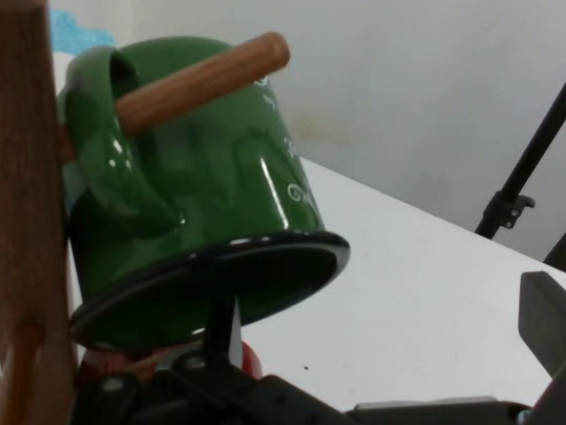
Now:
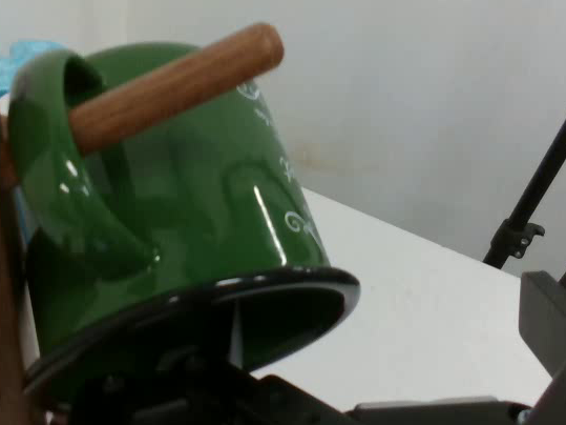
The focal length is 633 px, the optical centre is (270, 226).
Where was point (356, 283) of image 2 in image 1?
[347, 245]
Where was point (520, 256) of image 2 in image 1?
[510, 226]
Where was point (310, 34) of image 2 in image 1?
[313, 5]
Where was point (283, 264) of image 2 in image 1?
[285, 228]
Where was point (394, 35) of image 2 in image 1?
[395, 8]
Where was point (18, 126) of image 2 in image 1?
[75, 113]
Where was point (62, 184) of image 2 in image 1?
[110, 160]
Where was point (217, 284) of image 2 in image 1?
[231, 243]
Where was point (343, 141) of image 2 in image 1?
[344, 112]
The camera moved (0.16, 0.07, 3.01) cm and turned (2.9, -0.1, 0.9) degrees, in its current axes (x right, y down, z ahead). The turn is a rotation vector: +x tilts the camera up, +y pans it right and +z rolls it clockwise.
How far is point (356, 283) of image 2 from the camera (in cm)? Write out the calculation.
Same point in image 1: (347, 245)
Lens distortion: small
With the camera's turn undone = (347, 245) rotated by (-2.9, 0.1, -0.9) degrees = (349, 276)
Shift in x = 349 - 356 = -7 px, too small to triangulate
Depth ≈ 16.2 cm
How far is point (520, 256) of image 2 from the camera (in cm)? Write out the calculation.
Same point in image 1: (510, 226)
Lens distortion: small
With the camera's turn undone = (510, 226) rotated by (-2.9, 0.1, -0.9) degrees = (512, 254)
Shift in x = 512 - 520 = -8 px, too small to triangulate
Depth ≈ 68.7 cm
